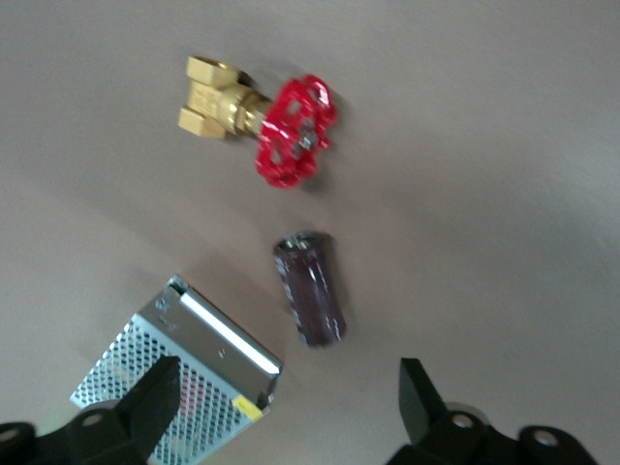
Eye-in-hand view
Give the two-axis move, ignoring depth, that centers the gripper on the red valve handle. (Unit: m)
right 0.004, up 0.111
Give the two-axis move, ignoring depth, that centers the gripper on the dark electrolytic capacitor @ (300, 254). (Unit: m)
right 0.004, up 0.049
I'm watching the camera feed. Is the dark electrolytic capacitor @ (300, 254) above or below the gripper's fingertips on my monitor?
above
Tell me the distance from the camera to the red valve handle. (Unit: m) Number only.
0.155
